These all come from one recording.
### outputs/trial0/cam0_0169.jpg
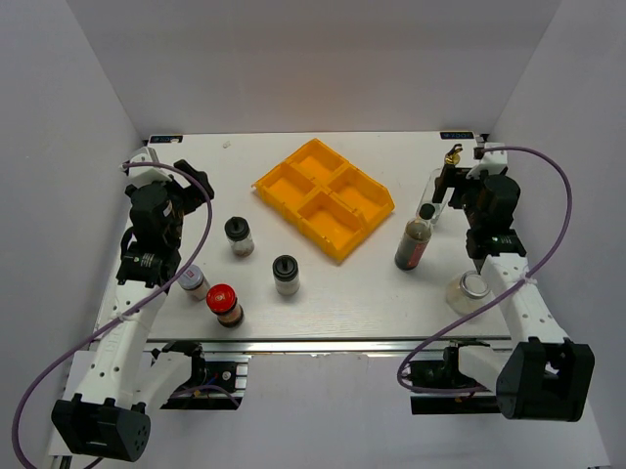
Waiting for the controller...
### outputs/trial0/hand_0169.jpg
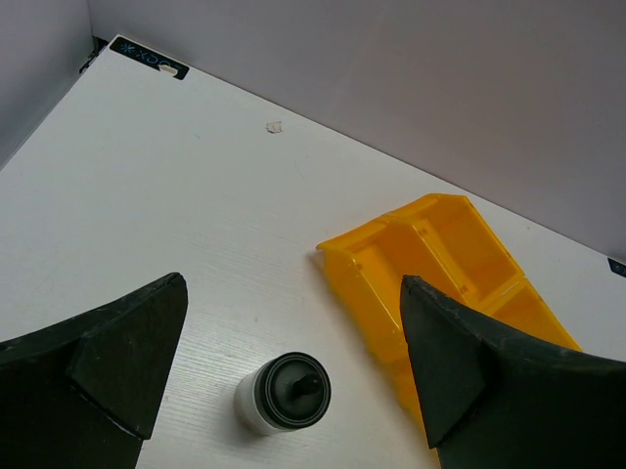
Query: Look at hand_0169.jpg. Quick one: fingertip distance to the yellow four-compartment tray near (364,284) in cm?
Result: 30.3
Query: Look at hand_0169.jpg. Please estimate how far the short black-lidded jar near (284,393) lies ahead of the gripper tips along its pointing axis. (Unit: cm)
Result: 1.8
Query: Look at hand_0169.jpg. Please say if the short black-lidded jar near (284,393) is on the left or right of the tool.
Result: left
